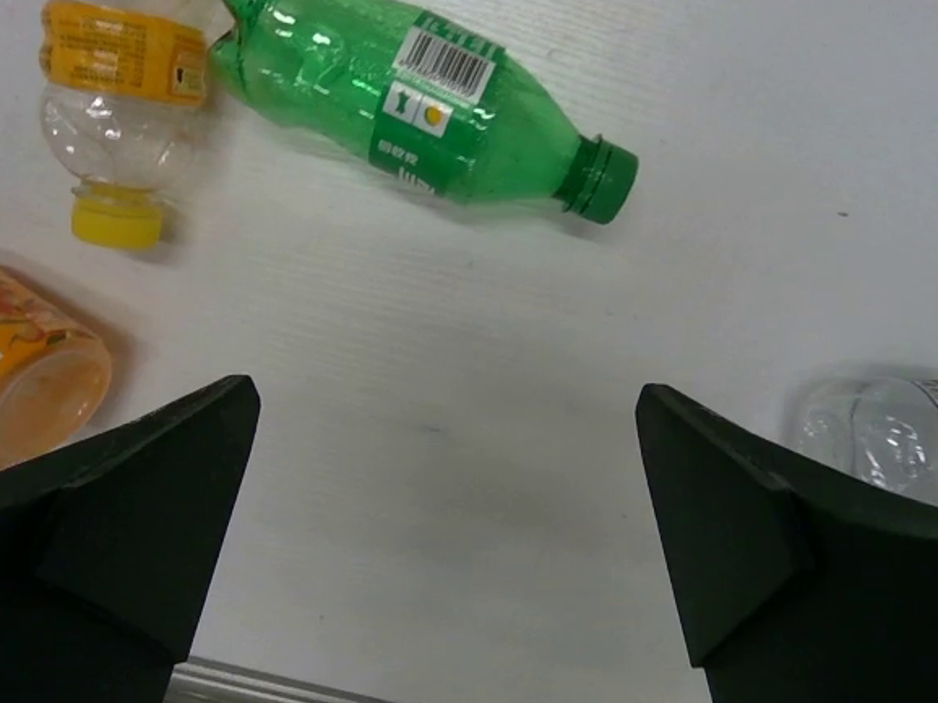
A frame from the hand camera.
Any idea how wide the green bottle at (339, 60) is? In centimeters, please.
5.6 centimeters.

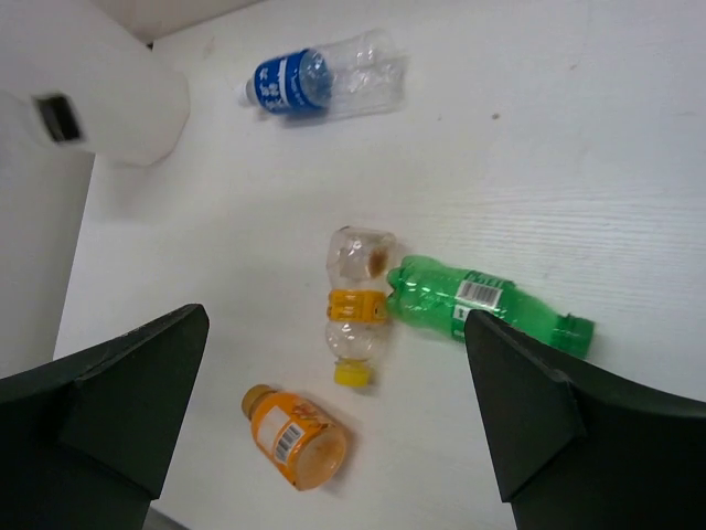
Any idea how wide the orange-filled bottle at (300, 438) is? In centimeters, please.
6.1 centimeters.

